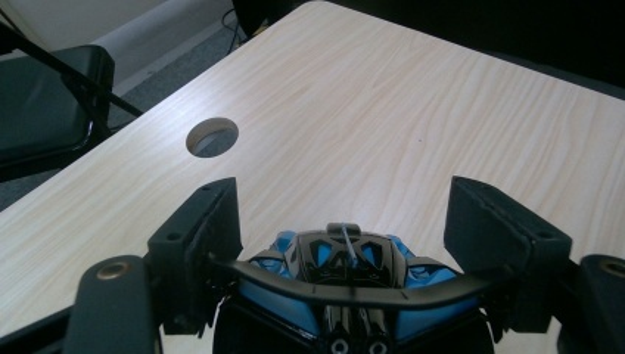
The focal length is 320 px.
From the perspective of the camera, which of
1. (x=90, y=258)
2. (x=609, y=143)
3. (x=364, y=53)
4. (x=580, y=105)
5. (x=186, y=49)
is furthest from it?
(x=186, y=49)

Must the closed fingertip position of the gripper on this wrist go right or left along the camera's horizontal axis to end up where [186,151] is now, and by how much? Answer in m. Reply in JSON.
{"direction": "left", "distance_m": 0.124}

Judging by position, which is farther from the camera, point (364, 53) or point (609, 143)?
point (364, 53)

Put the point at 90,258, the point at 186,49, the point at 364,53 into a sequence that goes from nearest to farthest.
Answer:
the point at 90,258
the point at 364,53
the point at 186,49

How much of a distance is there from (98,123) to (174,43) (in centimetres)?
98.1

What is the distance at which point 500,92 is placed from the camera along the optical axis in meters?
0.300

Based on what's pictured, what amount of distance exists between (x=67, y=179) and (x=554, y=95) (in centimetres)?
44.9

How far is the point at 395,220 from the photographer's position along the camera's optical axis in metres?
0.235

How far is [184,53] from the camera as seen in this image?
151.0 centimetres

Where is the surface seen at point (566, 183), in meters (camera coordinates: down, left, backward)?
(0.005, -0.193, -0.241)

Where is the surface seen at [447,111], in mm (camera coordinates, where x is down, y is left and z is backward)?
(-60, -123, -291)

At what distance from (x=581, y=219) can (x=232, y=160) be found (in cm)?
27.0

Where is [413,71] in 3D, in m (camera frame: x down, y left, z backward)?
(-0.108, -0.103, -0.326)

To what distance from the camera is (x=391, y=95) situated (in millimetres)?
309

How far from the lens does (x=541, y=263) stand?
6.5 centimetres

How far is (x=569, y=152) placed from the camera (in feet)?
0.841

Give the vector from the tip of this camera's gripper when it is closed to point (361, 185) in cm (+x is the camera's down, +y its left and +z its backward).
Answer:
(-0.1, -2.9, -14.1)

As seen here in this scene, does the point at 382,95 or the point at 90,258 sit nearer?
the point at 90,258

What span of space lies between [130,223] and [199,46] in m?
1.502

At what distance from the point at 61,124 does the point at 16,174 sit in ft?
0.485

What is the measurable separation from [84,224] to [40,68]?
76.0 centimetres

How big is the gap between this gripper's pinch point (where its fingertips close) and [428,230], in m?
0.140

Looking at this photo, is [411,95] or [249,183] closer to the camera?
[249,183]

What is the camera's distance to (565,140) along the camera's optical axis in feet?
0.863

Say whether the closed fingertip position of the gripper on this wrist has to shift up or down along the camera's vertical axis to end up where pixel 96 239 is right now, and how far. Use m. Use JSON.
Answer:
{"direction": "down", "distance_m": 0.041}

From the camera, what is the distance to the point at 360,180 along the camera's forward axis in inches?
10.10

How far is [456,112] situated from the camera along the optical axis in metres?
0.290
